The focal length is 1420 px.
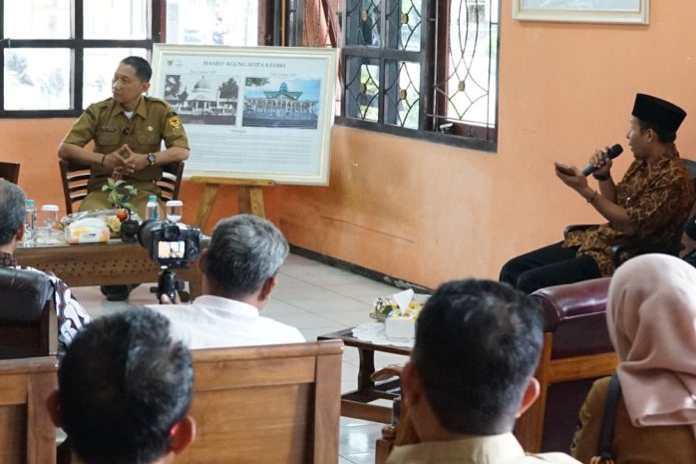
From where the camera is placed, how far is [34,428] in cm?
295

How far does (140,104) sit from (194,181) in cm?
83

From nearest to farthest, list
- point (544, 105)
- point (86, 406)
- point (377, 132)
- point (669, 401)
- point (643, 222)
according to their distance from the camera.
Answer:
1. point (86, 406)
2. point (669, 401)
3. point (643, 222)
4. point (544, 105)
5. point (377, 132)

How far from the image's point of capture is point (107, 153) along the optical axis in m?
7.66

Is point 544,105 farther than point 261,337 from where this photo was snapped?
Yes

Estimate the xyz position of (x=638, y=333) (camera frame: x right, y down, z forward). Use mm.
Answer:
(553, 193, 2740)

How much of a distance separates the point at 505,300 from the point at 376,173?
6398mm

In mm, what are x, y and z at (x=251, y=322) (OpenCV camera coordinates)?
(-228, 215, 3377)

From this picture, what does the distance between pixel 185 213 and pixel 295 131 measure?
1.13m

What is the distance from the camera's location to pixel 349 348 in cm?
663

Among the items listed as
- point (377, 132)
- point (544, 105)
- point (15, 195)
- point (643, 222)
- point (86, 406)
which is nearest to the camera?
point (86, 406)

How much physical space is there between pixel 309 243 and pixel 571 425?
525cm

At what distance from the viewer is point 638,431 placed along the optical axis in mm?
2716

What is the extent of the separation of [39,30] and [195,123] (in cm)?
116

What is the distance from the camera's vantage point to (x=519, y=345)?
197 centimetres

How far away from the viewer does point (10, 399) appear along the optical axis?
294 cm

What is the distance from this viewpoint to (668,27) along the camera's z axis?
20.5 feet

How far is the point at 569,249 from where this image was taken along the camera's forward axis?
6.26 m

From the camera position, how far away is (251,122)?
839cm

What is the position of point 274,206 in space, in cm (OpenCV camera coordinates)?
(-48, -17, 938)

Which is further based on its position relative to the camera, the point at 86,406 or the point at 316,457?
the point at 316,457

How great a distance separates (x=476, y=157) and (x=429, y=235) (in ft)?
2.07
